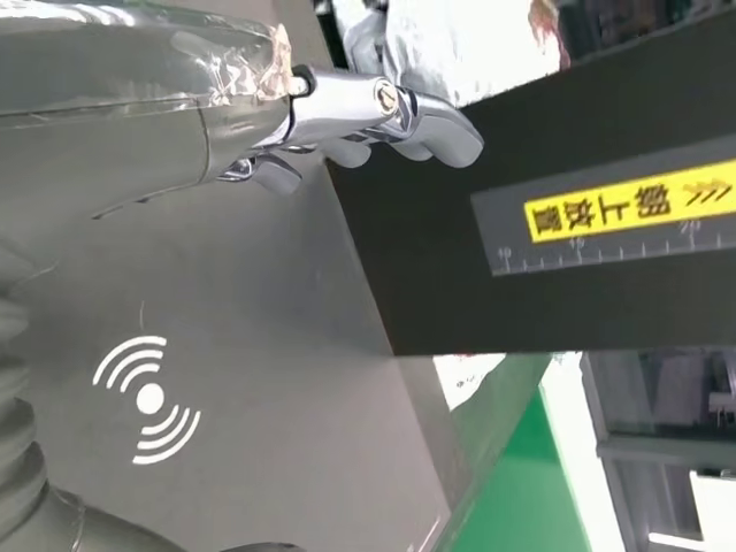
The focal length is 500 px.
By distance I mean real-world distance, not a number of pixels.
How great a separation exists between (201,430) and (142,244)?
0.274 feet

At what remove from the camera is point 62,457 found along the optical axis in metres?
0.167

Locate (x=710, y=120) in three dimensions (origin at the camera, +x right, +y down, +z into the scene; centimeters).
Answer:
(13.0, -5.9, 19.0)

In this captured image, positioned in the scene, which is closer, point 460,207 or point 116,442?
point 116,442

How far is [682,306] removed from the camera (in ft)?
0.722

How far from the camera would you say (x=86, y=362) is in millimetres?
178

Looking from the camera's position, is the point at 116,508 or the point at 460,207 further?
the point at 460,207

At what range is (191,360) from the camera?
0.212 meters

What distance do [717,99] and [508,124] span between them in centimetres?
7.9

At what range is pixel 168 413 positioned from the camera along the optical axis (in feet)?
0.660

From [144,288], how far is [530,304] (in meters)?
0.186

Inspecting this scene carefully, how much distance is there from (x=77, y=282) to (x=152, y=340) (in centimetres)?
3.7

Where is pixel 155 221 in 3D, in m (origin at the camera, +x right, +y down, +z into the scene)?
(-0.090, -0.023, 0.207)

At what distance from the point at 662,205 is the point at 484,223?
8.0 centimetres

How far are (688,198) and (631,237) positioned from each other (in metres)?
0.026

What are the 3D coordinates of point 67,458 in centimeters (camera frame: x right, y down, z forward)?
(-10.5, 6.3, 16.8)

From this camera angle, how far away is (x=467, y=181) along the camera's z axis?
0.255m

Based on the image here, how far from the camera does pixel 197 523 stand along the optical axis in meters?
0.205

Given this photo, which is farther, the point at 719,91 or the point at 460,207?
the point at 460,207

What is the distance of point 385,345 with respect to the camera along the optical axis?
0.328 meters

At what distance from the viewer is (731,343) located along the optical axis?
21.5 centimetres
